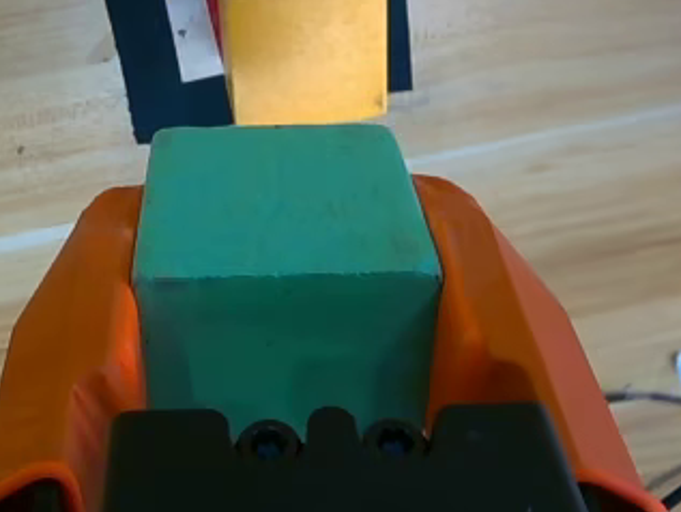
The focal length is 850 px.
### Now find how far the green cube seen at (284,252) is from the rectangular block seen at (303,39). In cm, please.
I get 10.7 cm.

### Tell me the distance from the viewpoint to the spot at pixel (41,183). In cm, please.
Roughly 29.9 cm.

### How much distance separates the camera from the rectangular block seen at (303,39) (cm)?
The depth is 20.7 cm.

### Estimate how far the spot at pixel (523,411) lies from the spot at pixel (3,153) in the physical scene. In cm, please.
Roughly 25.0 cm in a straight line.

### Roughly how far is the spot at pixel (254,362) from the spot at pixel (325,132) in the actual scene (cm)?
Straight line: 3.8 cm.

